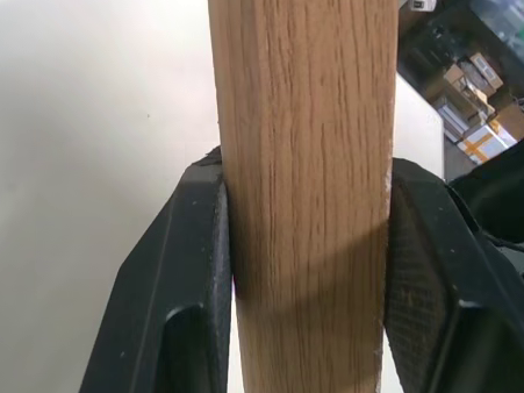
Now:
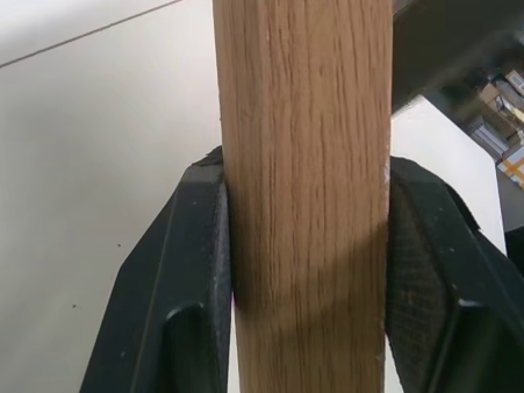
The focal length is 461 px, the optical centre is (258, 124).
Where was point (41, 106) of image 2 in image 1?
out of view
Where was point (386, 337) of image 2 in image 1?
on the gripper
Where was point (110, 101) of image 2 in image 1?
[57, 14]
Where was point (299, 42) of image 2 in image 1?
moved
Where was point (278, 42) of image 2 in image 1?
moved
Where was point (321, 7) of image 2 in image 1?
moved
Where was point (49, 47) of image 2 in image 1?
out of view
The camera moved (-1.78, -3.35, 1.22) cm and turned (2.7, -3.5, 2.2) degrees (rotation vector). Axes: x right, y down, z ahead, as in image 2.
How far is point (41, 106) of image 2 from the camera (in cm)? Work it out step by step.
Same point in image 1: out of view, so can't triangulate
Depth: about 22.7 cm
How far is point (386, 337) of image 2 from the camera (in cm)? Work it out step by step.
Same point in image 1: it moves with the camera, so can't triangulate
Depth: about 8.0 cm
